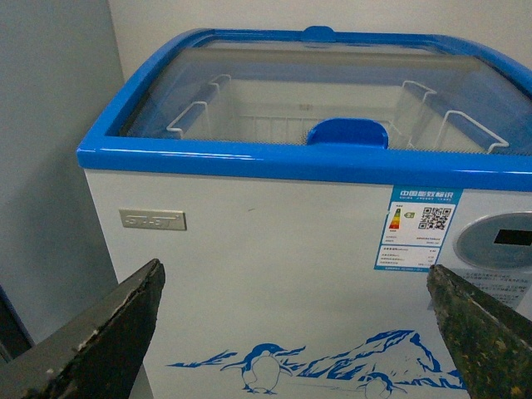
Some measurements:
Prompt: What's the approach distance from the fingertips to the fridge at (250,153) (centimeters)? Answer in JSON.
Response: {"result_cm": 21.0}

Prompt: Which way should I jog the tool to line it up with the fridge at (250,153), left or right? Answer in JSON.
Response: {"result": "left"}

